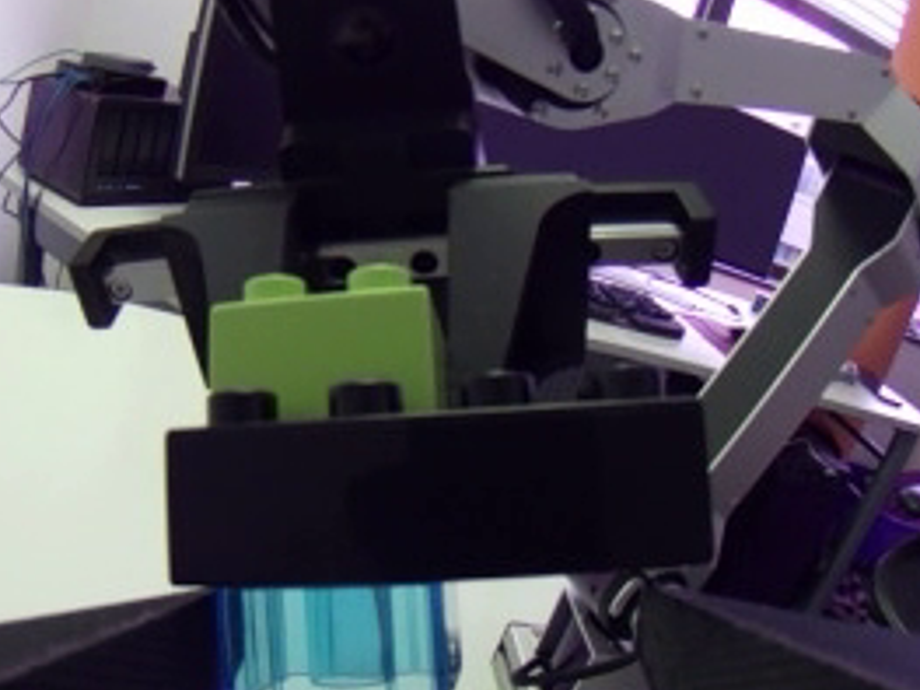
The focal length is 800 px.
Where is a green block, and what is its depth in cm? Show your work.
Position in the image: (302, 337)
Opposite edges: (212, 350), (439, 334)
Apparent span = sqrt((439 - 212)^2 + (350 - 334)^2) = 228 px
Real span ≈ 3.1 cm
Depth = focal length * real span / apparent span = 800 * 3.1 / 228 = 10.9 cm
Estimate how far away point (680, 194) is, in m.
0.187
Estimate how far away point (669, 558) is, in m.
0.085
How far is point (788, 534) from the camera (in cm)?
172.4
